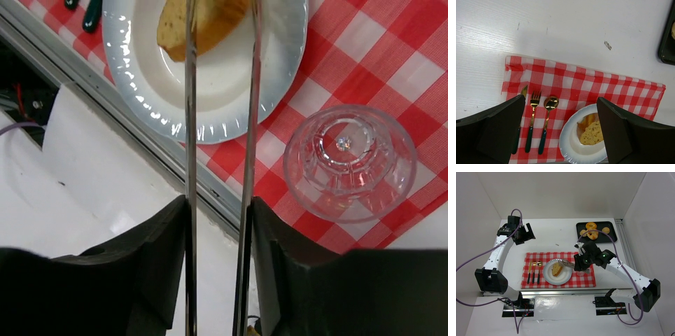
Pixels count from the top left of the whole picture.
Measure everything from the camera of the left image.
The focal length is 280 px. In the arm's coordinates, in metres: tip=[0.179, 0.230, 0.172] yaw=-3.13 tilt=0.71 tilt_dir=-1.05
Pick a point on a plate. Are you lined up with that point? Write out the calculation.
Plate: pixel (140, 84)
Going straight down, the gripper lands at: (282, 149)
Gap right in the picture ≈ -0.147 m
Gap up in the picture ≈ 0.065 m
Picture right, in the arm's axes = (cos(yaw), sin(yaw)) = (cos(-3.13), sin(-3.13)) = (-1.000, -0.012)
Picture up, in the arm's axes = (-sin(yaw), cos(yaw)) = (0.012, -1.000)
Move = gap right × picture right + gap up × picture up = -0.147 × (-1.000, -0.012) + 0.065 × (0.012, -1.000) = (0.148, -0.063) m
Target = tip + move = (0.179, 0.230) + (0.148, -0.063) = (0.327, 0.167) m
Length of the move = √(0.148² + (-0.063)²) = 0.161 m
Lined up (within 0.02 m)? 0.161 ≥ 0.02, so no
